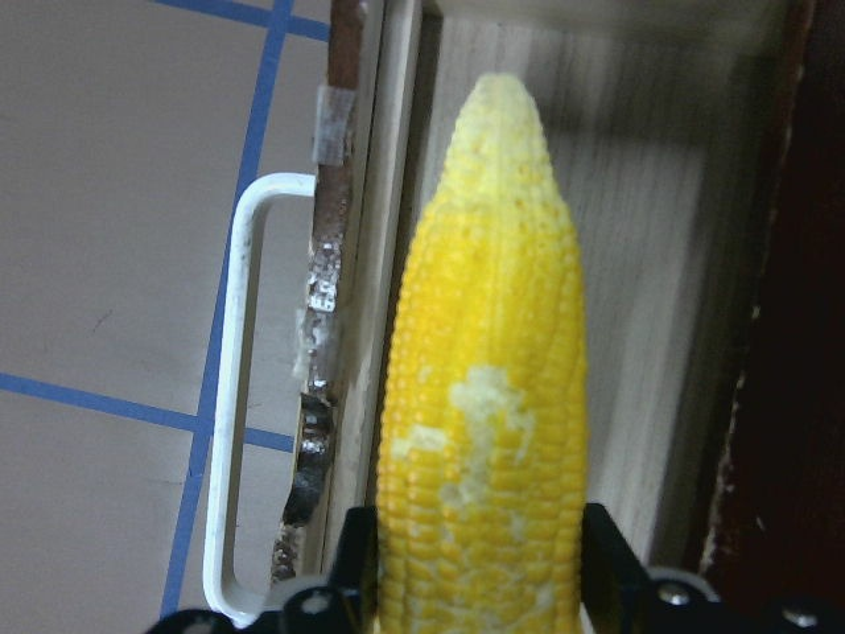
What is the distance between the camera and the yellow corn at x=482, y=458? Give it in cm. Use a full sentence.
From the lens, the yellow corn at x=482, y=458 is about 13.1 centimetres away.

